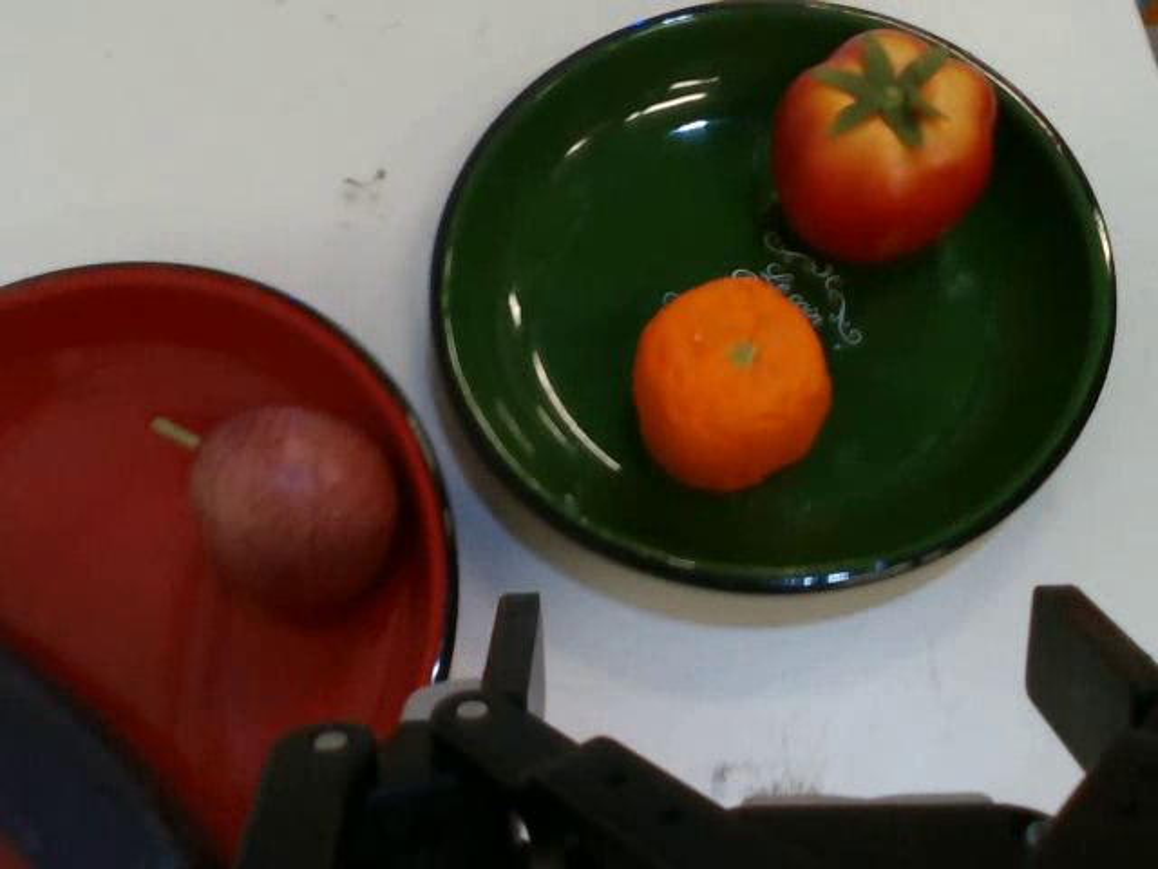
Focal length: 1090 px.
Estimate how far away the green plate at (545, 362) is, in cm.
36.0
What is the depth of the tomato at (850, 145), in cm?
34.3
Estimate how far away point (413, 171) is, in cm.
43.3
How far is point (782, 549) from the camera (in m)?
0.36
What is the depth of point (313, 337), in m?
0.37
